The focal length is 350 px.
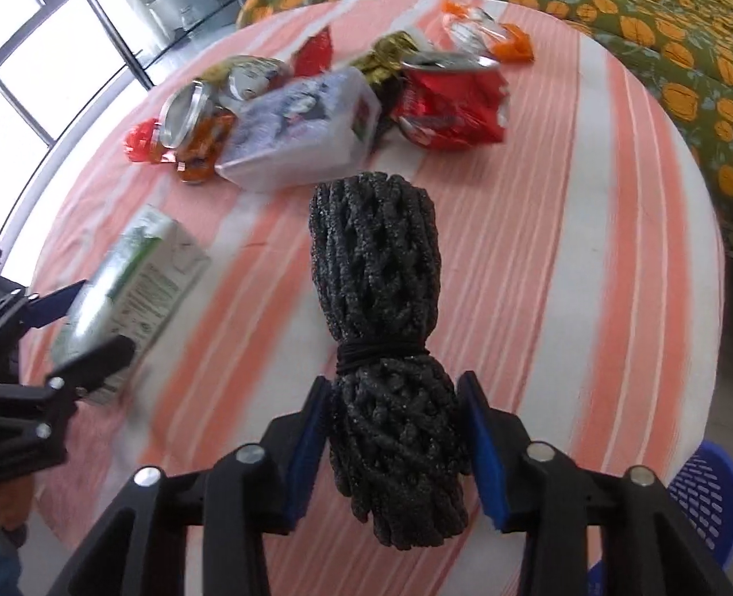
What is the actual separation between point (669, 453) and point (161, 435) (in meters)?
0.25

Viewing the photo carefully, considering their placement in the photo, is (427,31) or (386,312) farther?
(427,31)

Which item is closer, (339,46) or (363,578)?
(363,578)

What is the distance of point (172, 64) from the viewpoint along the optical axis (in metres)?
1.66

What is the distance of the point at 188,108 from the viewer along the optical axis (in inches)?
7.30

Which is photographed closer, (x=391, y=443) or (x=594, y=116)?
(x=391, y=443)

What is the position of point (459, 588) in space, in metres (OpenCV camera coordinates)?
(0.035, 0.118, 0.103)

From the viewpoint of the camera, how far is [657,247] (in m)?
0.14

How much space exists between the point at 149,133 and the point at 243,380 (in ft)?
0.74

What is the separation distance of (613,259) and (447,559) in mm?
158

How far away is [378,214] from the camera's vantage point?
11.9cm

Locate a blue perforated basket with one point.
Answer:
(702, 503)

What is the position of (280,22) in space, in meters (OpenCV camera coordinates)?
(-0.127, -0.380, 0.369)

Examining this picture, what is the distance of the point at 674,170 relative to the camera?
0.506 feet

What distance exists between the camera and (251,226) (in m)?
0.20

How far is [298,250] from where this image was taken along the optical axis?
18.8 cm

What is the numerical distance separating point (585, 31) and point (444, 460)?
18.21 inches

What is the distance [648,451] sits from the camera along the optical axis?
0.344 ft
